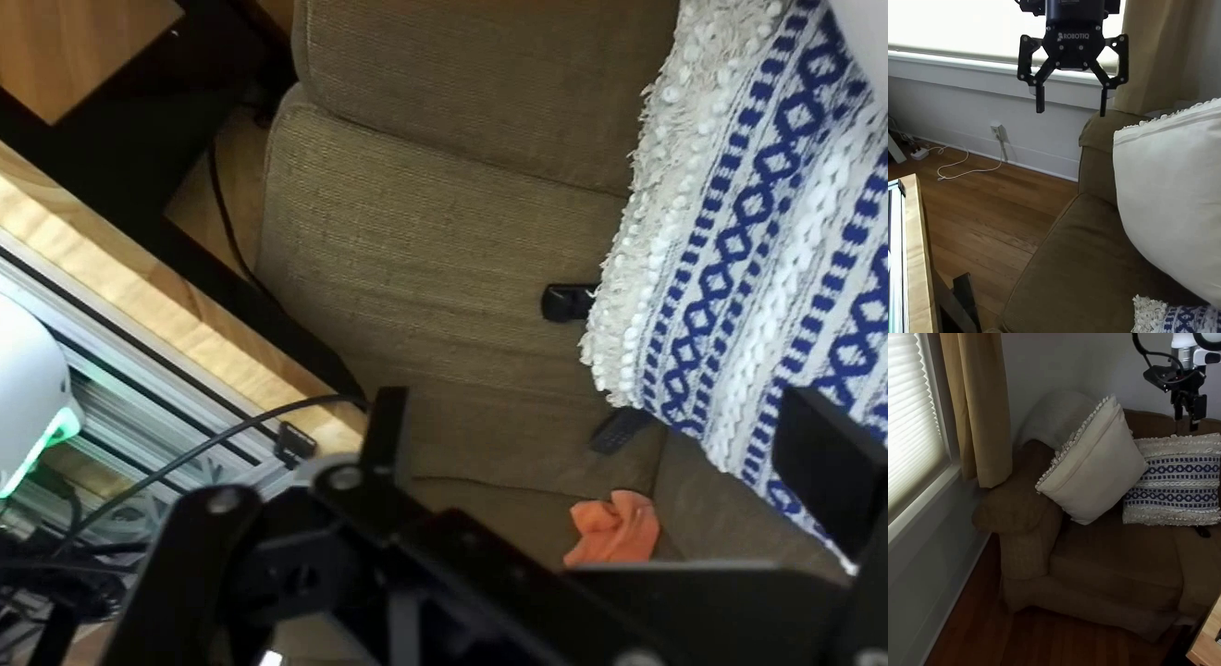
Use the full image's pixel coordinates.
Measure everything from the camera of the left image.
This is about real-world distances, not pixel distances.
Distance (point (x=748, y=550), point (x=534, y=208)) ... 20.9 inches
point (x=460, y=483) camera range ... 43.2 inches
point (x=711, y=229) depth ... 25.7 inches
